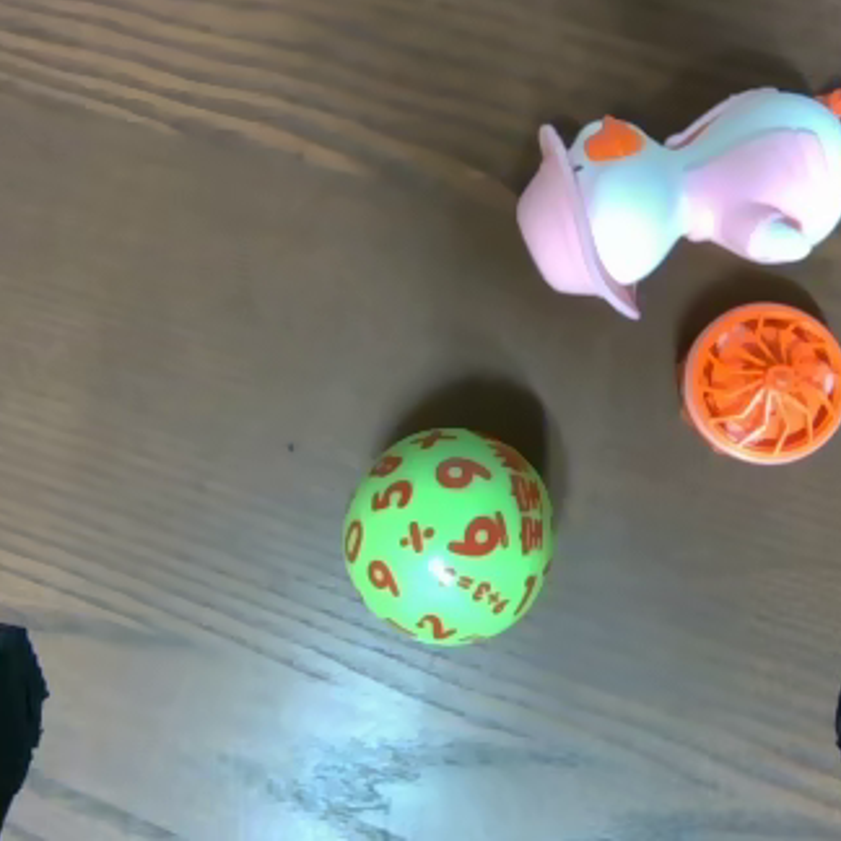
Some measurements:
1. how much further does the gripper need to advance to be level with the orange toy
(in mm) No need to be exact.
About 172 millimetres.
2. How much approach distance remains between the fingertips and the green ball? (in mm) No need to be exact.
About 121 millimetres.
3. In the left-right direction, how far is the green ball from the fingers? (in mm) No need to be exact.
Right by 8 millimetres.
